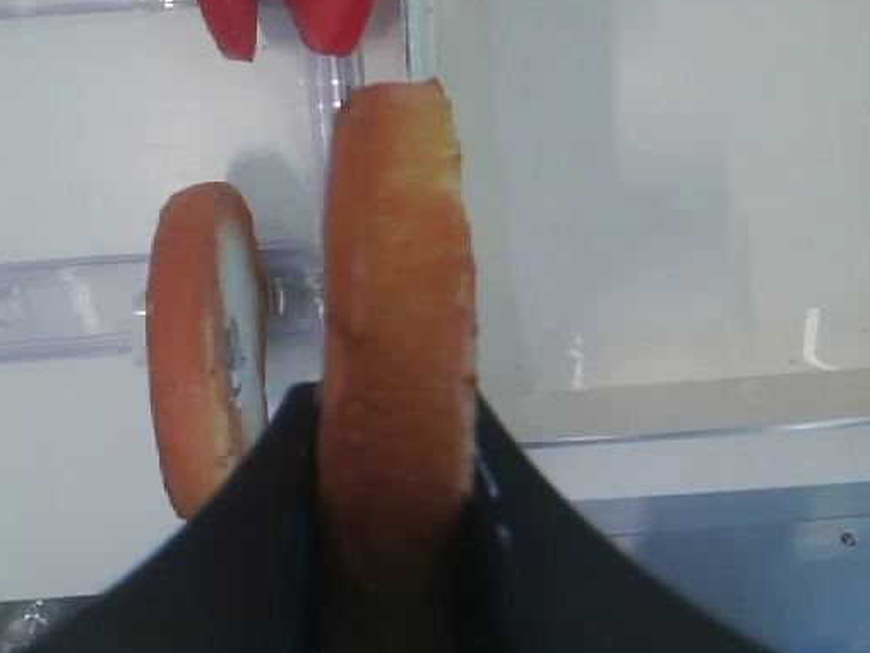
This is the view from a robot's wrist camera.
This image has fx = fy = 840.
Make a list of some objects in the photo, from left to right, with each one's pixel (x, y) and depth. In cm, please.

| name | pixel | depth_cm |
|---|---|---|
| orange-brown curved piece | [206, 290] | 20.2 |
| orange-brown curved piece | [399, 386] | 8.0 |

